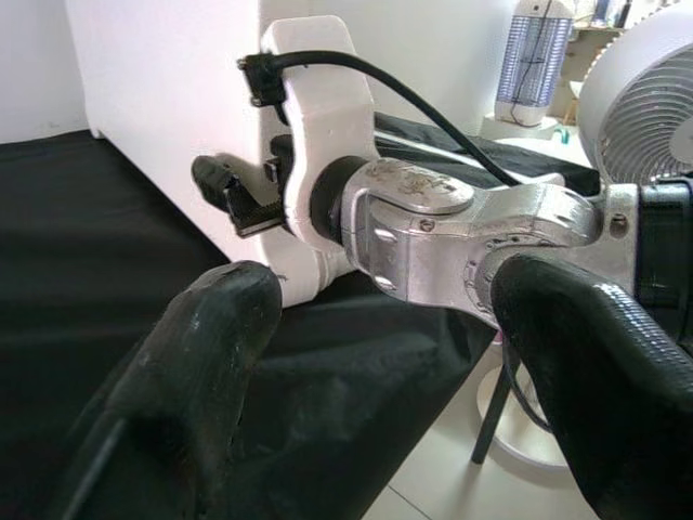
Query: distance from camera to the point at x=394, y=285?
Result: around 19.8 cm
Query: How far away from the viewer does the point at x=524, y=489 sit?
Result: around 86.5 cm
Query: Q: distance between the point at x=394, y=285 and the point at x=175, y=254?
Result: around 23.3 cm
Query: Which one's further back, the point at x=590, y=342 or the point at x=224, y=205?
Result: the point at x=224, y=205
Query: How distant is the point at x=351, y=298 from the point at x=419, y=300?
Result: around 15.8 cm
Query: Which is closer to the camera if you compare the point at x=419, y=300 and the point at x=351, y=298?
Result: the point at x=419, y=300
